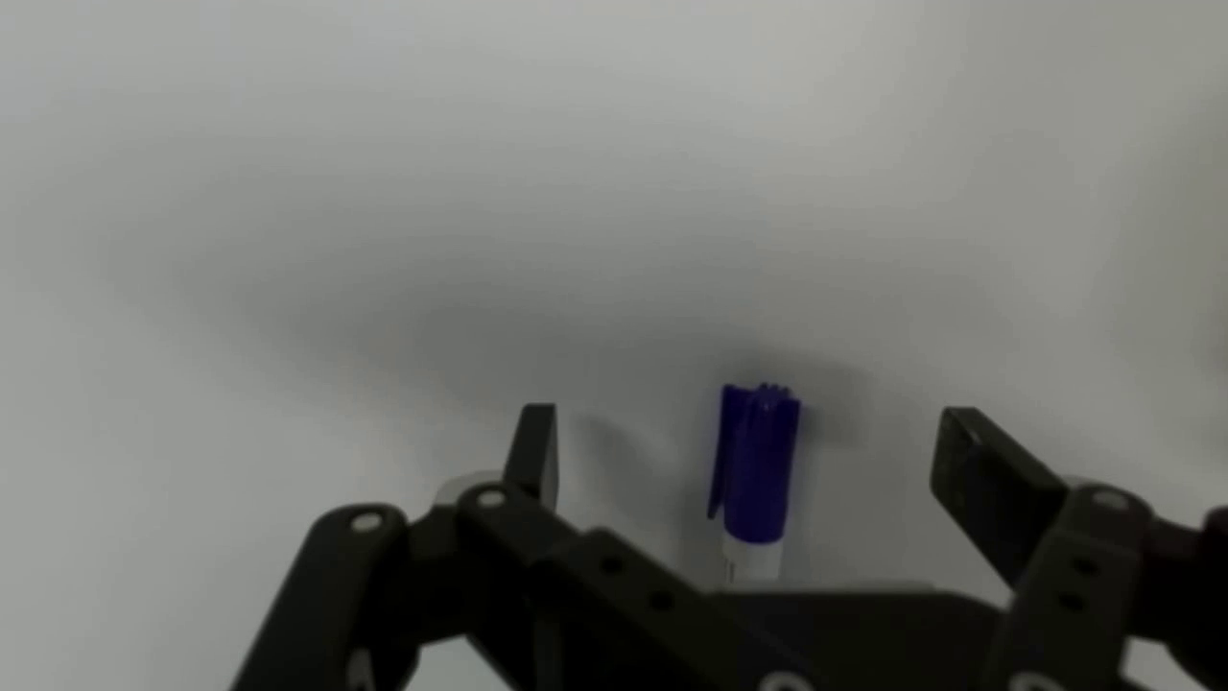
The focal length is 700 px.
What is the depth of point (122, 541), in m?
0.204
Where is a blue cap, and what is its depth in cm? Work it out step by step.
Pixel: (761, 411)
Edges: (743, 540), (763, 384)
Size in the image = sqrt((763 - 743)**2 + (540 - 384)**2) = 157 px
Real size ~ 3.9 cm
Distance = focal length * real size / size in the image = 700 * 3.9 / 157 = 17.4 cm
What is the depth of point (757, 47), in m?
0.151
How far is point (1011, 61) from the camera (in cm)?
14.8
